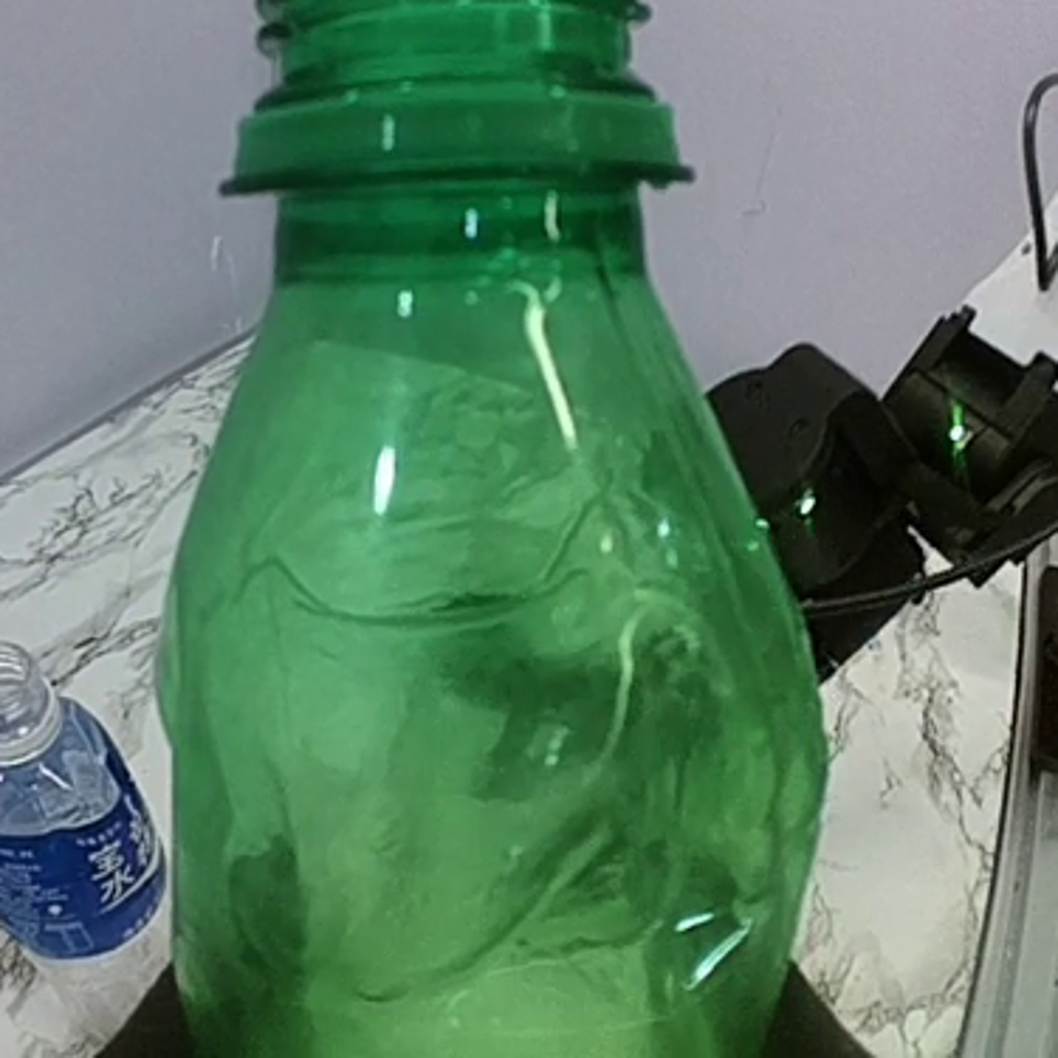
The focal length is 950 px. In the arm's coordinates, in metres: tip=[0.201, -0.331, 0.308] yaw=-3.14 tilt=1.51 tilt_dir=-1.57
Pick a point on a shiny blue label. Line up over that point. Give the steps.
Shiny blue label: pixel (74, 890)
Where the gripper would land: (481, 895)
Error right in the picture ≈ -0.116 m
Error up in the picture ≈ 0.089 m
Picture right, in the arm's axes = (cos(yaw), sin(yaw)) = (cos(-3.14), sin(-3.14)) = (-1.000, -0.002)
Picture up, in the arm's axes = (-sin(yaw), cos(yaw)) = (0.002, -1.000)
Move = error right × picture right + error up × picture up = -0.116 × (-1.000, -0.002) + 0.089 × (0.002, -1.000) = (0.116, -0.089) m
Goal = tip + move = (0.201, -0.331) + (0.116, -0.089) = (0.317, -0.420) m
Length of the move = √(0.116² + (-0.089)²) = 0.146 m
Lined up to begin with (within 0.02 m)? 0.146 ≥ 0.02, so no
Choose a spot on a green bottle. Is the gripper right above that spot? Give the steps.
Green bottle: pixel (489, 692)
Where the gripper would land: (481, 895)
Error right in the picture ≈ -0.002 m
Error up in the picture ≈ -0.019 m (measured parallel to the ground, though from here the point appears above the landing spot)
Picture right, in the arm's axes = (cos(yaw), sin(yaw)) = (cos(-3.14), sin(-3.14)) = (-1.000, -0.002)
Picture up, in the arm's axes = (-sin(yaw), cos(yaw)) = (0.002, -1.000)
Move = error right × picture right + error up × picture up = -0.002 × (-1.000, -0.002) + (-0.019) × (0.002, -1.000) = (0.002, 0.019) m
Goal = tip + move = (0.201, -0.331) + (0.002, 0.019) = (0.203, -0.312) m
Length of the move = √(0.002² + 0.019²) = 0.019 m
Lined up (within 0.02 m)? 0.019 < 0.02, so yes
